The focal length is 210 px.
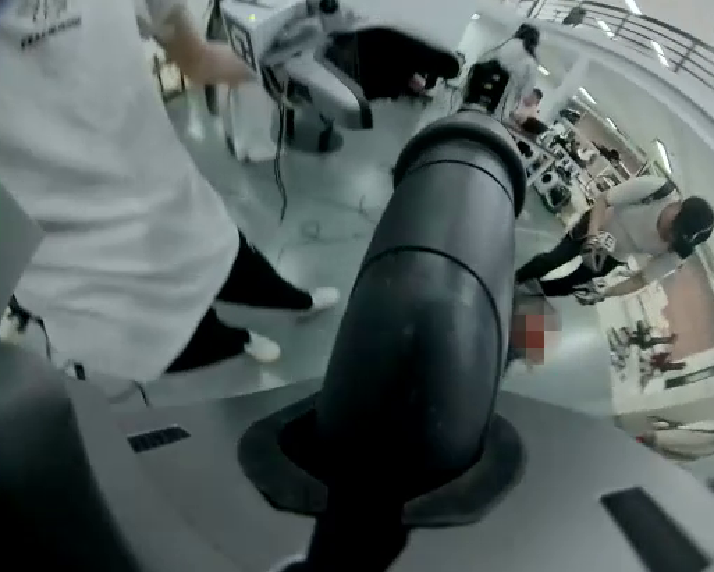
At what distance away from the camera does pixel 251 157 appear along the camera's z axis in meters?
1.58

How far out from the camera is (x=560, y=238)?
2.18 meters

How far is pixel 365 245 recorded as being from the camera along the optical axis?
1499mm

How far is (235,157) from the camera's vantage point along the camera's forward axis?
1.61 metres

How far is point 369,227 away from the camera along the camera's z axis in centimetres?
155.9

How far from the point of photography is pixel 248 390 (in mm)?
1087
